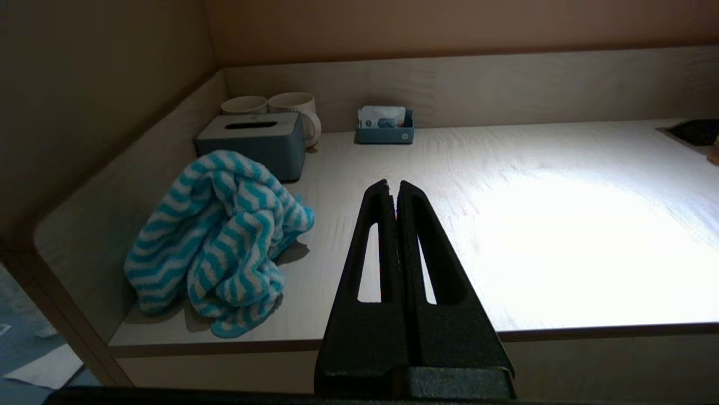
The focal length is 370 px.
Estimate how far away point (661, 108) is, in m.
0.78
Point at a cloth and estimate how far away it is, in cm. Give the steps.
Position in the image: (225, 237)
Edges: (191, 305), (256, 162)
Apparent size = sqrt((256 - 191)**2 + (305 - 162)**2) = 157 px
Real size ~ 16.1 cm
Distance from the camera = focal length * real size / apparent size = 370 * 16.1 / 157 = 37.9 cm
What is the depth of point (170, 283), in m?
0.38
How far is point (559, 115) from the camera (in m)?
0.78
